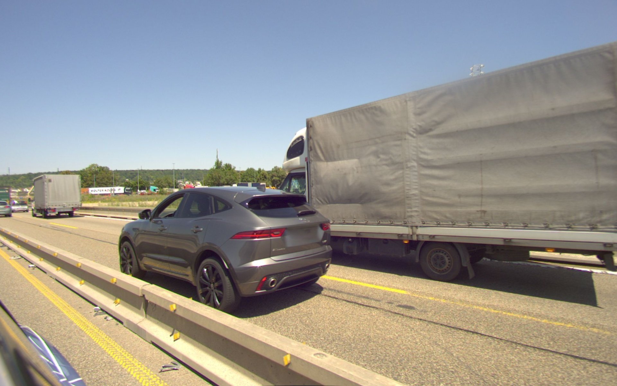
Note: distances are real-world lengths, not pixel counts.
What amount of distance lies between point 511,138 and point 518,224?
120 cm

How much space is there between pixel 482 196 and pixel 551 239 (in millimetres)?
991

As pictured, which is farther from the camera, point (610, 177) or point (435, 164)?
point (435, 164)

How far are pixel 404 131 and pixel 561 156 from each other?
222 cm

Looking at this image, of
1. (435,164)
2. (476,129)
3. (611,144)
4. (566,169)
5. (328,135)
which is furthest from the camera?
(328,135)

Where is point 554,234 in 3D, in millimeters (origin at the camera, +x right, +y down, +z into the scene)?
(3334, 542, 4262)

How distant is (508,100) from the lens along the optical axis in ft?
15.3

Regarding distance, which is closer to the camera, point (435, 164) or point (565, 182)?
point (565, 182)

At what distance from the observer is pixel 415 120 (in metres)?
5.44

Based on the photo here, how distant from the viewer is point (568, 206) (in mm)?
4153

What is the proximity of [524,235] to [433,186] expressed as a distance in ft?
4.64

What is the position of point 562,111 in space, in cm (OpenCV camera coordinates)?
(335, -102, 416)

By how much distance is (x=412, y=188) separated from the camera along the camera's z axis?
5491 mm

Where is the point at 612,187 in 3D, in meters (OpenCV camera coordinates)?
(3.78, -0.05, 3.92)

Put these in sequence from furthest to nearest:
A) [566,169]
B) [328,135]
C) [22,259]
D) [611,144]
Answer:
[22,259], [328,135], [566,169], [611,144]

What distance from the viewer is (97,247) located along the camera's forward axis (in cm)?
980

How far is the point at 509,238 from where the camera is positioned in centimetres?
463

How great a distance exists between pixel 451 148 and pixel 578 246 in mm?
2032

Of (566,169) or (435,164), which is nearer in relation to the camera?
(566,169)

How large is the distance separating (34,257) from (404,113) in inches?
338

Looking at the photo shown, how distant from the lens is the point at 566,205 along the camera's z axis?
420cm

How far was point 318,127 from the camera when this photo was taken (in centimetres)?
715

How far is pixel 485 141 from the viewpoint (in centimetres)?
479
